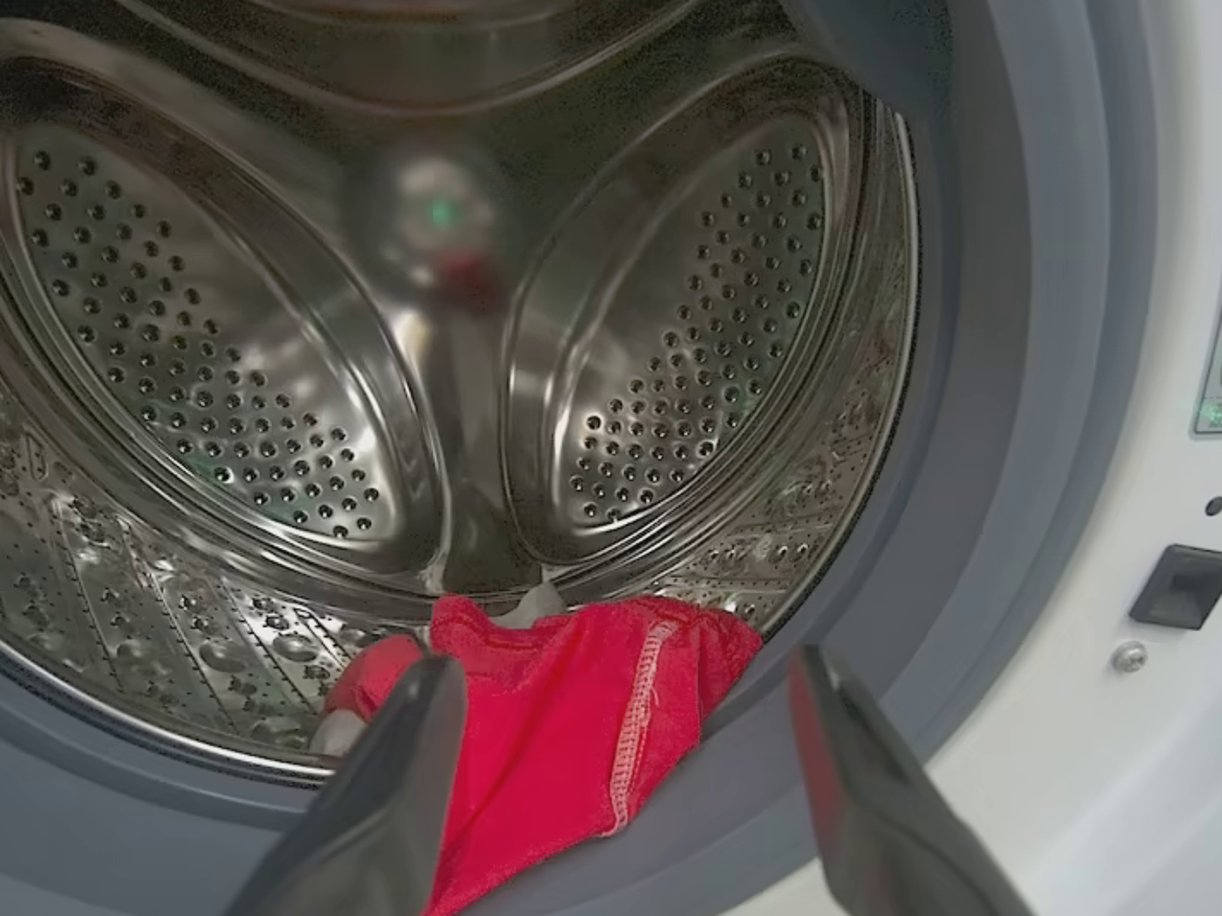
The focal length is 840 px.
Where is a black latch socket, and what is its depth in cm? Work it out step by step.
Location: (1185, 588)
Edges: (1161, 627), (1206, 549)
Size in the image = sqrt((1206 - 1161)^2 + (627 - 549)^2) = 90 px
Physical size ≈ 2.2 cm
Depth = focal length * physical size / size in the image = 840 * 2.2 / 90 = 20.5 cm
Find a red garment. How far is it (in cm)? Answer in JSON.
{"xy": [561, 739], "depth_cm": 24.3}
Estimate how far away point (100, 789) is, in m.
0.235
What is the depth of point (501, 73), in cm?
42.2
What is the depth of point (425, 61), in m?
0.417
